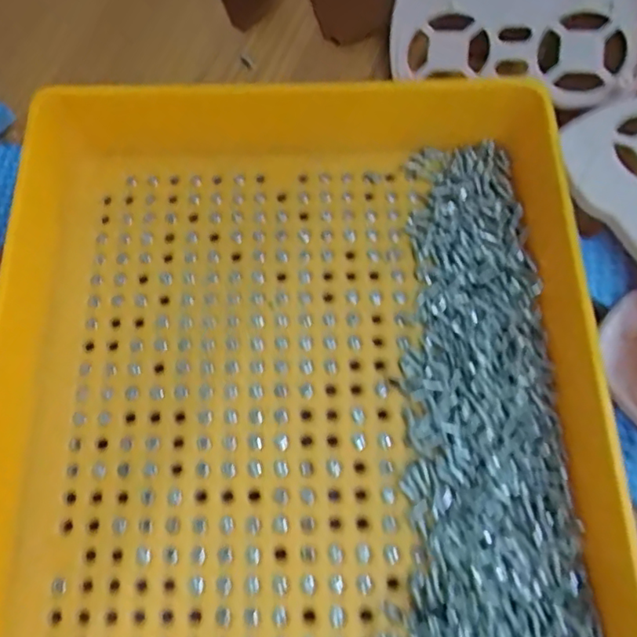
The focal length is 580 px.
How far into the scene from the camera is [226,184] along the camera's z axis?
186 millimetres

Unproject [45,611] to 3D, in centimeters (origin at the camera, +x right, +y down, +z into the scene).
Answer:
(-6.8, 7.3, 14.4)

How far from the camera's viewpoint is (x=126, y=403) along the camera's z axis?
0.161 meters

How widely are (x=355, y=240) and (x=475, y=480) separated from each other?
0.077 meters

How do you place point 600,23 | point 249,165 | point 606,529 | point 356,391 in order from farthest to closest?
point 600,23
point 249,165
point 356,391
point 606,529

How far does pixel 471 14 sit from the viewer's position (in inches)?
8.51

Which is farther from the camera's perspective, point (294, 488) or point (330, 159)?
point (330, 159)

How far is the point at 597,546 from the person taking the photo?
13.9 centimetres

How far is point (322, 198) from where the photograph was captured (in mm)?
185

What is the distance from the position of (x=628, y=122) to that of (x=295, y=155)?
11.4 centimetres

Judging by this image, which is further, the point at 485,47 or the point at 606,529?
the point at 485,47

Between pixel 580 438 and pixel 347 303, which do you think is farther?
pixel 347 303

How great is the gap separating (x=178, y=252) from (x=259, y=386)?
5.0cm

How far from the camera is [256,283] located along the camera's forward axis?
0.571ft

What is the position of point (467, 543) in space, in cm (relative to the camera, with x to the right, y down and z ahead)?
(3.6, 5.5, 14.3)

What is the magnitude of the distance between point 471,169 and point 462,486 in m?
0.096

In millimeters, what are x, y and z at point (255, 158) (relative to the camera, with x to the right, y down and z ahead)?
(-20, -51, 184)

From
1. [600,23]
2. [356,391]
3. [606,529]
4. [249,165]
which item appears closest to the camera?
[606,529]

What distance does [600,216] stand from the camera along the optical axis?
0.185m

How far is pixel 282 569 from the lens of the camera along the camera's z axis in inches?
5.79

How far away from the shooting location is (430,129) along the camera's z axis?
178 millimetres

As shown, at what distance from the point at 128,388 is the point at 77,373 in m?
0.016

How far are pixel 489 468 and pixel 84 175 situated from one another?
14.5 centimetres
